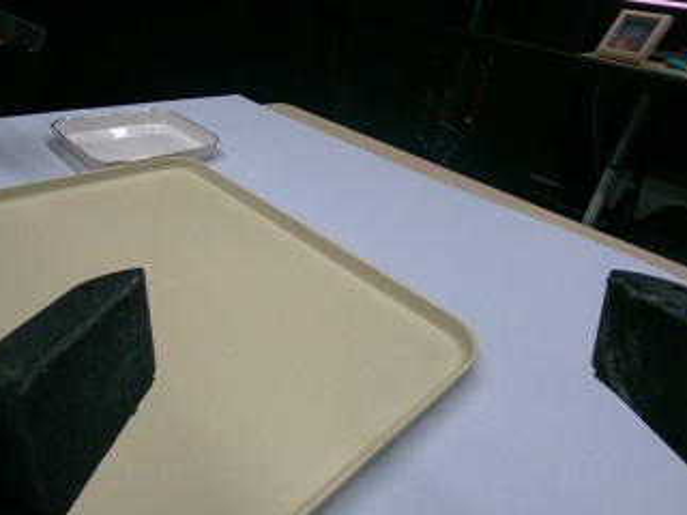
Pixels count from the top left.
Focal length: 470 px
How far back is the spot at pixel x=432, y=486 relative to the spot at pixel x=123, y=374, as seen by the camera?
15.0 cm
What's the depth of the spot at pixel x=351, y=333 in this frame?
31.2 cm
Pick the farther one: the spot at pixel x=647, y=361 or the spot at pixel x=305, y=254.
the spot at pixel x=305, y=254
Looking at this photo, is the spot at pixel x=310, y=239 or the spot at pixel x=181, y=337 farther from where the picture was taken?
the spot at pixel x=310, y=239
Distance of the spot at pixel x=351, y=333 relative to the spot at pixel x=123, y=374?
24.1 cm
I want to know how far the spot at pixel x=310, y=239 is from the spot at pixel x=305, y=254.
1.7 cm
